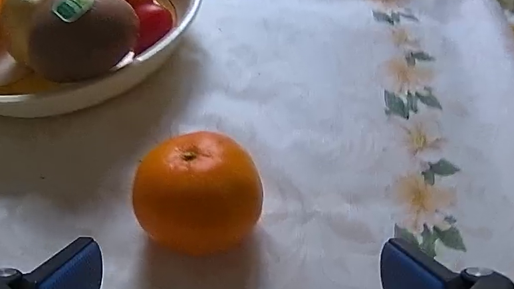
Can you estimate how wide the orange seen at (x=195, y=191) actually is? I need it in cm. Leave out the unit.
5.5

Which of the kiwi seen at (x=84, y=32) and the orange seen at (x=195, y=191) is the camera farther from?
kiwi

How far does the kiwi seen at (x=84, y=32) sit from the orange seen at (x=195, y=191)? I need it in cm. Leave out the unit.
10.3

